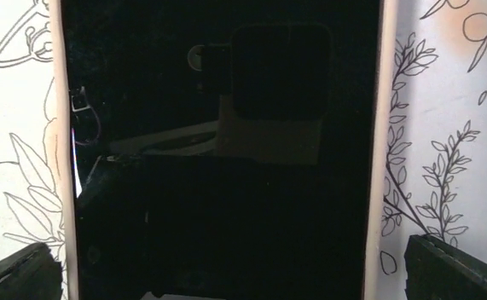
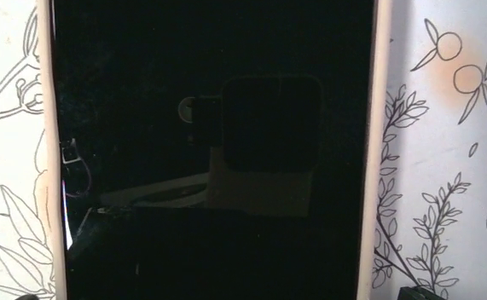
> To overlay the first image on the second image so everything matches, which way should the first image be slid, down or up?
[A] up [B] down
[B]
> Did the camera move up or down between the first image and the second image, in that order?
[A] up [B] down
[A]
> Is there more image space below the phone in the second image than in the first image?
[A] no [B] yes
[A]
